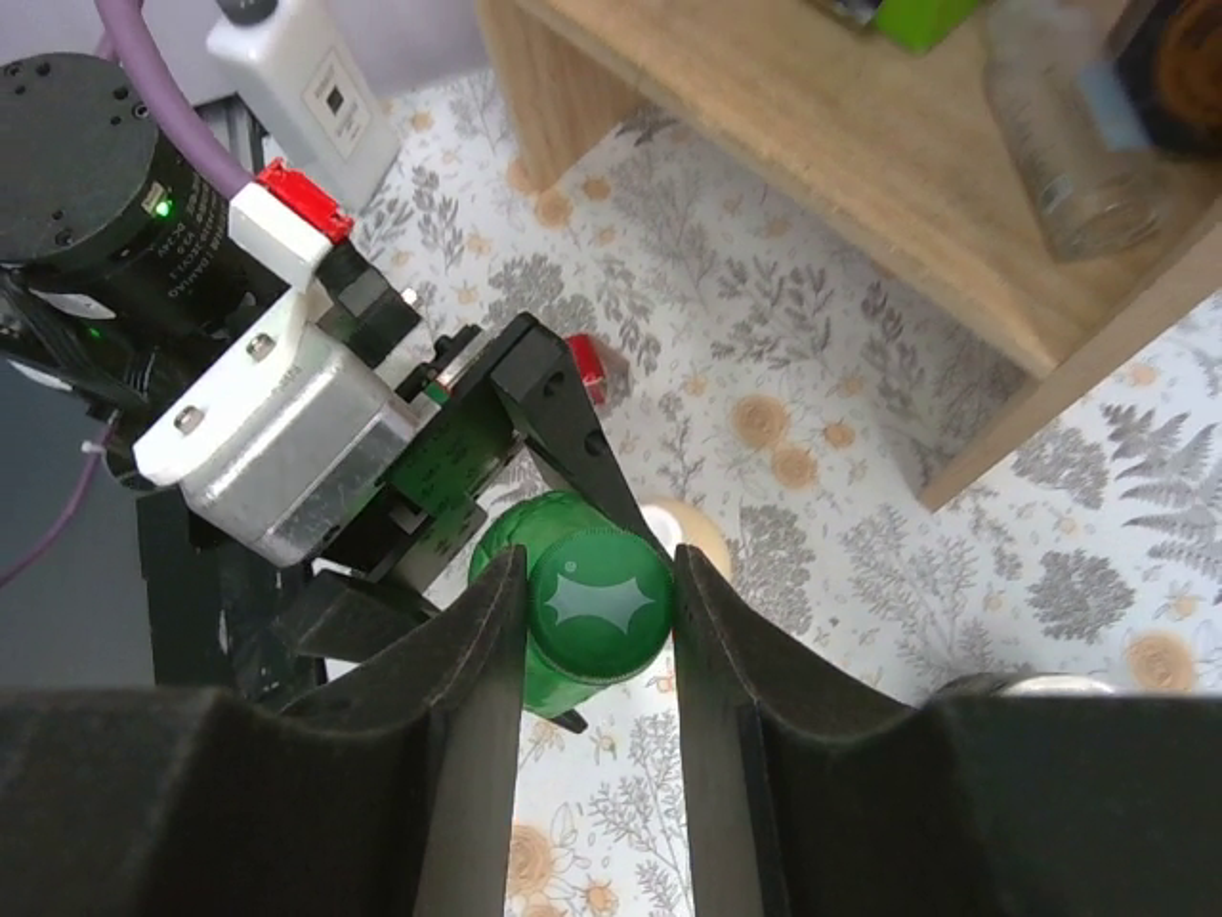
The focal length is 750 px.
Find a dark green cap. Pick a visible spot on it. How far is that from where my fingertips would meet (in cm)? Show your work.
Where the fingertips would meet: at (604, 563), depth: about 14.9 cm
Dark green cap: at (600, 583), depth: about 13.8 cm
Ahead = object depth - fingertip depth = 13.8 - 14.9 = -1.1 cm
Right of the fingertips: about -0.1 cm
Down from the fingertips: about 0.2 cm
Straight-line distance = sqrt(ahead^2 + right^2 + down^2) = sqrt((-1.1)^2 + (-0.1)^2 + 0.2^2) = 1.1 cm
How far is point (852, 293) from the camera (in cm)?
54.8
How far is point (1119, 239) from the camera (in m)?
0.298
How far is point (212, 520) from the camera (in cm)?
13.8
